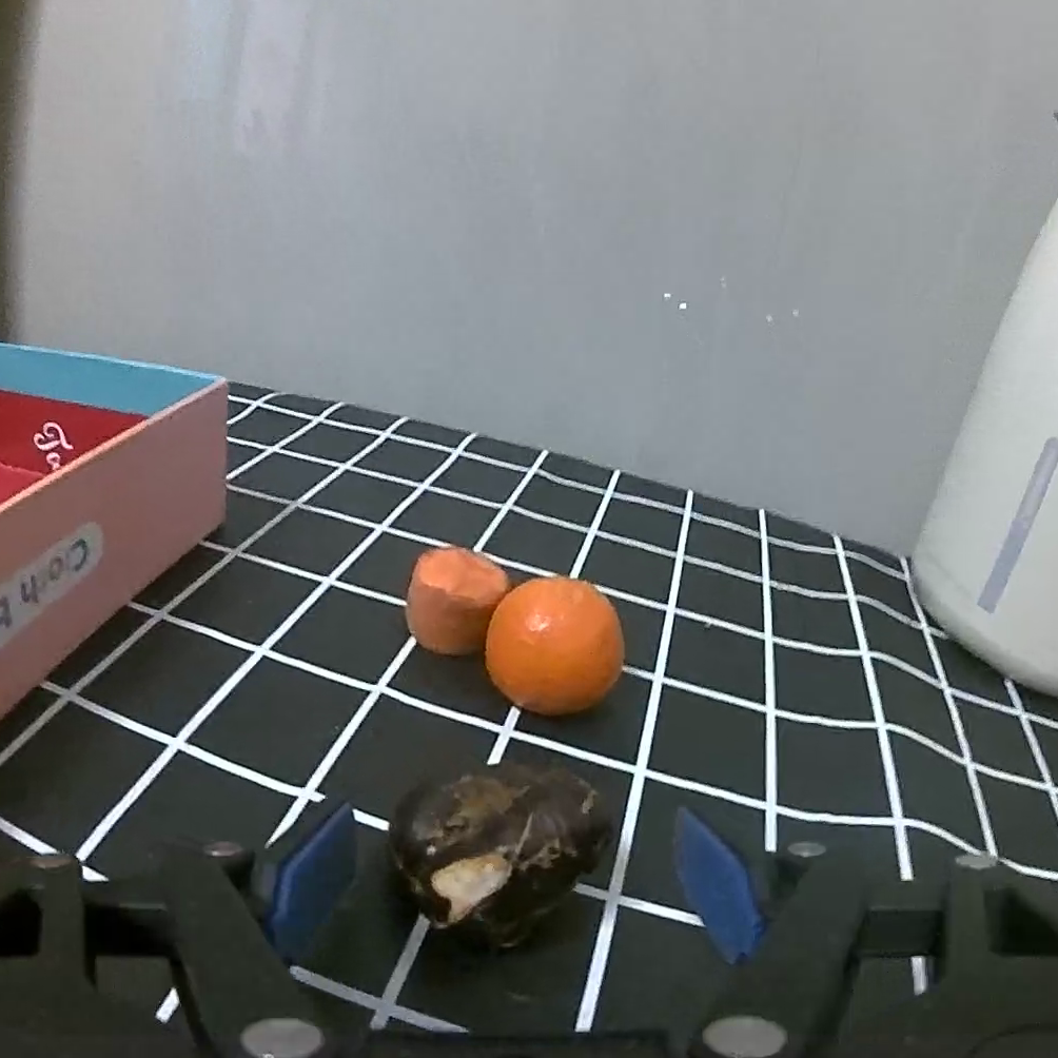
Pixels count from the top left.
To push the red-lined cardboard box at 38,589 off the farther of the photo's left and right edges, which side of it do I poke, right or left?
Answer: left
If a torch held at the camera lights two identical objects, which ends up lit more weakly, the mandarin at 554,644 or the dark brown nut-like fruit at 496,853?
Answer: the mandarin
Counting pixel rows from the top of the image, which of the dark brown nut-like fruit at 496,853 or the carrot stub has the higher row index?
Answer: the dark brown nut-like fruit
